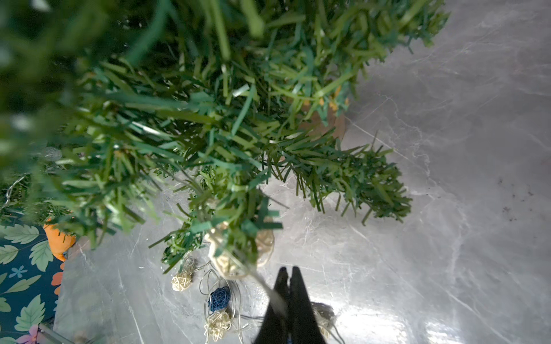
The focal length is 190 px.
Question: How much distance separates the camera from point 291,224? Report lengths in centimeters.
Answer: 26.5 cm.

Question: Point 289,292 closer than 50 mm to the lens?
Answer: No.

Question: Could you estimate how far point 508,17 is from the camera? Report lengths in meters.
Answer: 0.200 m.

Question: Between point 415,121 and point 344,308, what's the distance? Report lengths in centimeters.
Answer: 21.7 cm.

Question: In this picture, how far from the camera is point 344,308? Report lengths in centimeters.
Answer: 22.1 cm.

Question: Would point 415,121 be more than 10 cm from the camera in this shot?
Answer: Yes.

